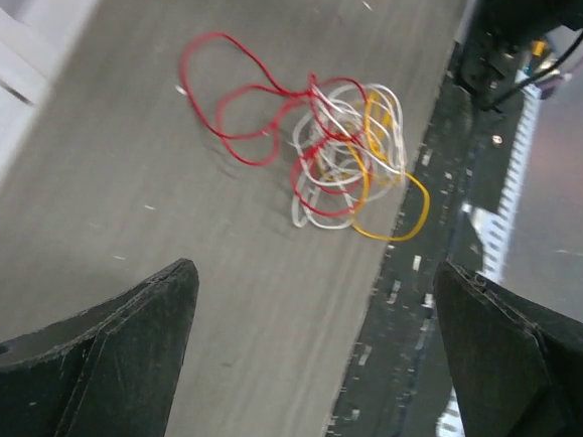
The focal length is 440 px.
Query: More than 40 cm between the camera and the spot at pixel column 125, row 164?
Result: No
Query: please estimate depth for the spot at pixel column 474, row 233
(Unit: cm)
Result: 38.6 cm
Query: Which sits in front relative to the camera, the spot at pixel column 343, row 35 or the spot at pixel column 198, row 55?
Result: The spot at pixel column 198, row 55
Query: Where along the depth axis is the spot at pixel column 44, row 83, counting from the camera (cm)?
Result: 22.9 cm
Query: Tell me the distance from the camera to the spot at pixel column 373, row 272. (Unit: cm)
Result: 33.8 cm
